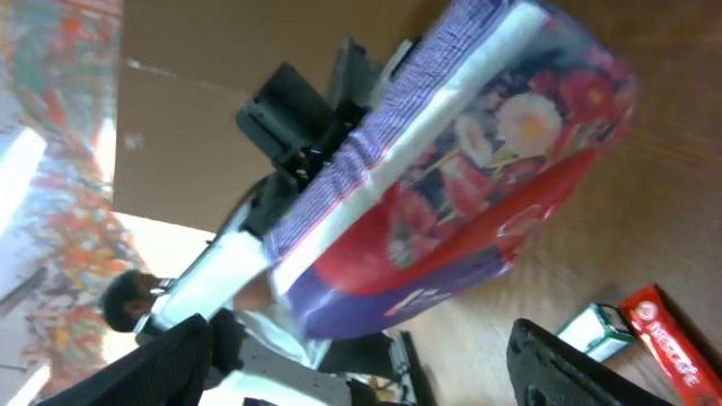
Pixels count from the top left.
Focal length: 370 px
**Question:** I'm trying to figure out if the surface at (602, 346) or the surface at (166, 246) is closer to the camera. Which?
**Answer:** surface at (602, 346)

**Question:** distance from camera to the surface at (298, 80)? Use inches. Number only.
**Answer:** 12

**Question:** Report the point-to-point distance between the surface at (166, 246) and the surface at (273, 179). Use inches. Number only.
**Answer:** 112

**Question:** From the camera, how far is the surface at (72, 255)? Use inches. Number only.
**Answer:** 109

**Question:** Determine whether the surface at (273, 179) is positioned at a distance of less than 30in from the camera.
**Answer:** Yep

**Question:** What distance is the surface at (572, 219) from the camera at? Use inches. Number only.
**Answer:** 16

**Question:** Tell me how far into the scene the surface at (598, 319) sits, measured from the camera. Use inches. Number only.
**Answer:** 13

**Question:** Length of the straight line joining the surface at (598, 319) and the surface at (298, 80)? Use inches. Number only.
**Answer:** 13

